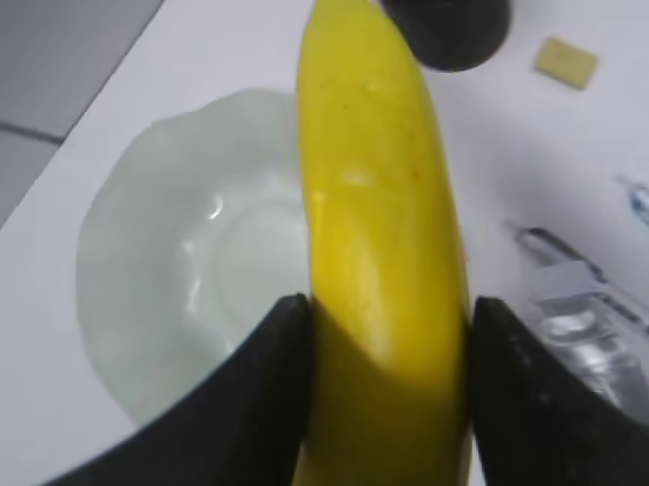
Prompt: Measuring distance in pixels from the image's bottom edge, which of the bottle at (567,317) or the yellow eraser is farther?
Response: the yellow eraser

Prompt: To protect a centred gripper from the yellow eraser, on which side should a bumper pad go, right or left?
Response: right

Prompt: If a plate must go to the right of both the bottle at (567,317) and the yellow banana in the image, which one must it go beside, the bottle at (567,317) or the yellow banana?
Response: the bottle

Prompt: When painting this scene from back to front, would the yellow banana be painted after the yellow eraser?
Response: yes

Prompt: If this photo were rotated a quarter turn counterclockwise, would the yellow banana end up below or above the bottle at (567,317)?
Response: below

Prompt: Towing the bottle at (567,317) and the yellow banana away from the lens together, is the bottle at (567,317) the trailing one?
Response: no

